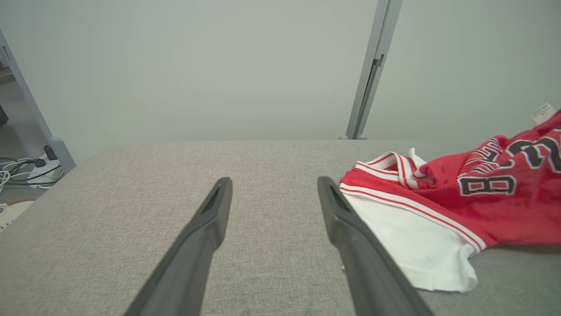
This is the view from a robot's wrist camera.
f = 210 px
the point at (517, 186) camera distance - 21.9 cm.
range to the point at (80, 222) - 23.8 cm.
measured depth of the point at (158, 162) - 34.8 cm.
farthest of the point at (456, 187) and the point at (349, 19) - The point at (349, 19).
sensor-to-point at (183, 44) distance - 56.2 cm.
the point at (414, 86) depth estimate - 69.2 cm.
